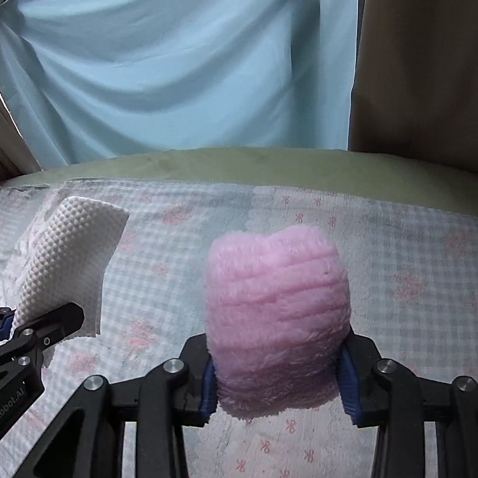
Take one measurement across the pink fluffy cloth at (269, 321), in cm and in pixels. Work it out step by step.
Real size ~ 5.1 cm
Opposite edges: (205, 329), (350, 312)
Size in the image = sqrt((350 - 205)**2 + (329 - 312)**2) = 146 px
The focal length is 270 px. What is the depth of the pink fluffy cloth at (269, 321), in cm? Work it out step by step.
Depth = focal length * real size / size in the image = 270 * 5.1 / 146 = 9.4 cm
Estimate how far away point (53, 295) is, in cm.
11.6
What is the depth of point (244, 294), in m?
0.089
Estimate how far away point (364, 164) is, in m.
0.463
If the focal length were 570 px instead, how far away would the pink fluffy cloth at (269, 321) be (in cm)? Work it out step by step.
Depth = focal length * real size / size in the image = 570 * 5.1 / 146 = 19.9 cm
